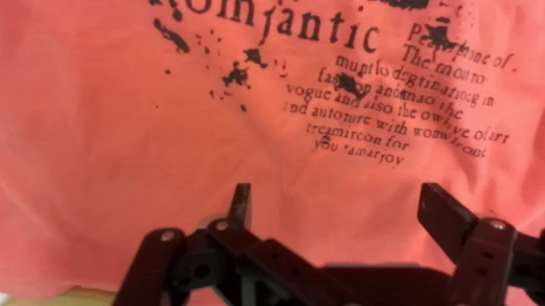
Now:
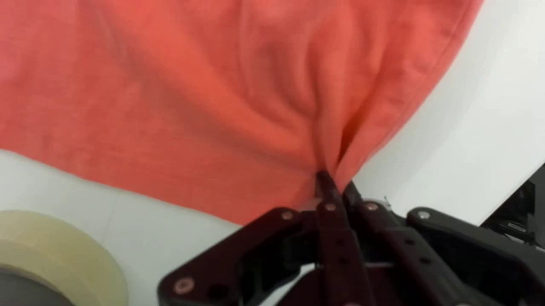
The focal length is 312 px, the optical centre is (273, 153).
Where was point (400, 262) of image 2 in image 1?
on the gripper
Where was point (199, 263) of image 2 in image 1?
on the gripper
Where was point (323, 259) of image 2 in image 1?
on the gripper
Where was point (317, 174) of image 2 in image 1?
moved
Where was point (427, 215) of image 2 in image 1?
on the gripper
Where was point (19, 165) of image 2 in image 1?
out of view
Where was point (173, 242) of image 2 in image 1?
out of view
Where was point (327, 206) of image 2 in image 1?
on the gripper
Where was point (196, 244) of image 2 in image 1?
out of view
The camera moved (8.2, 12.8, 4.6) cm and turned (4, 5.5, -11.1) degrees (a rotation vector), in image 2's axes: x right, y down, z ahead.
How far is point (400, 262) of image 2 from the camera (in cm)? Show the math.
Match in image 1: it moves with the camera, so can't triangulate
Estimated depth ~ 9.0 cm
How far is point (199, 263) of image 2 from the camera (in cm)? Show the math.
Match in image 1: it moves with the camera, so can't triangulate
Estimated depth ~ 9.4 cm
